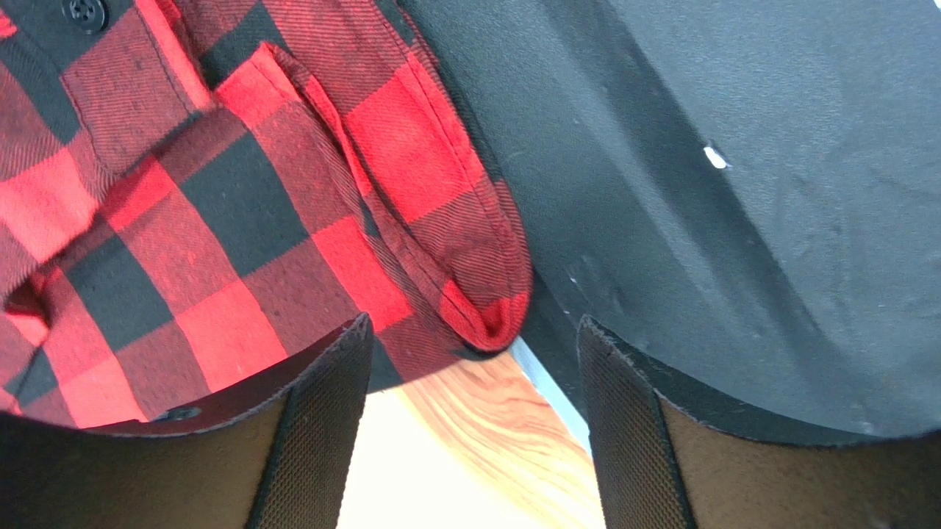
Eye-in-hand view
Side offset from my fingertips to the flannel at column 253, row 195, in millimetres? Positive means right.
-78

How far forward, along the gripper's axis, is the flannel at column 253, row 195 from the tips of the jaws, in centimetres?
4.5

